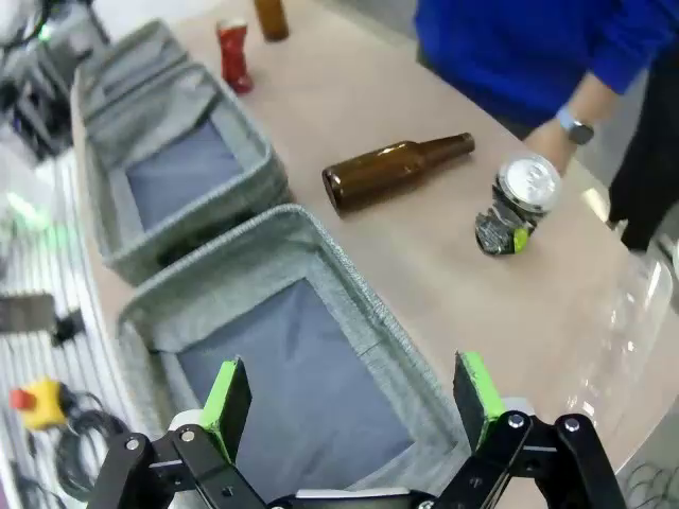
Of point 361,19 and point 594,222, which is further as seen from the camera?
point 361,19

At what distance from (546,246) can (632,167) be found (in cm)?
79.5

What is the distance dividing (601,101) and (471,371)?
0.471m

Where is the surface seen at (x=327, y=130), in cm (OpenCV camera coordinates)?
(-1.9, -18.8, 52.5)

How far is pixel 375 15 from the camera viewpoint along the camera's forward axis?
213.6 centimetres

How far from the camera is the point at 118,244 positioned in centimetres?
42.4

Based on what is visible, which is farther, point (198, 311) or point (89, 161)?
point (89, 161)

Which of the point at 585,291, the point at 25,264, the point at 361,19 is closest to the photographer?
the point at 585,291

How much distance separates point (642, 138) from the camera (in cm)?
75.9

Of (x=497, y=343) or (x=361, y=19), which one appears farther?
(x=361, y=19)

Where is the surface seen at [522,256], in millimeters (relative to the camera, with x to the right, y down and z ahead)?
(208, -8, 406)

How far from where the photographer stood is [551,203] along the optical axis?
0.297 m

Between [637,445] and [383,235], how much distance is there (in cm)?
38.2

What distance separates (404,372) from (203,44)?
772 millimetres

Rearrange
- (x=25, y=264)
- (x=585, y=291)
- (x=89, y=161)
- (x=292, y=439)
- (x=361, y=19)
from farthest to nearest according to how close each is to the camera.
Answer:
(x=361, y=19) → (x=25, y=264) → (x=89, y=161) → (x=585, y=291) → (x=292, y=439)

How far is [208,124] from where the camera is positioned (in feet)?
1.788

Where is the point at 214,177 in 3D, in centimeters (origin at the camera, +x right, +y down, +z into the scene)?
(-17.0, -11.6, 49.4)

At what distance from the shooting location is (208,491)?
7.3 cm

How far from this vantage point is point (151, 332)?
364 mm

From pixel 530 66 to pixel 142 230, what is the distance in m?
0.594

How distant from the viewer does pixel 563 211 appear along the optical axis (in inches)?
16.86

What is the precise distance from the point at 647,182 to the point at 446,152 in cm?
82.6

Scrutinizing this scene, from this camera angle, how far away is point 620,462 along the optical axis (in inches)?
11.28
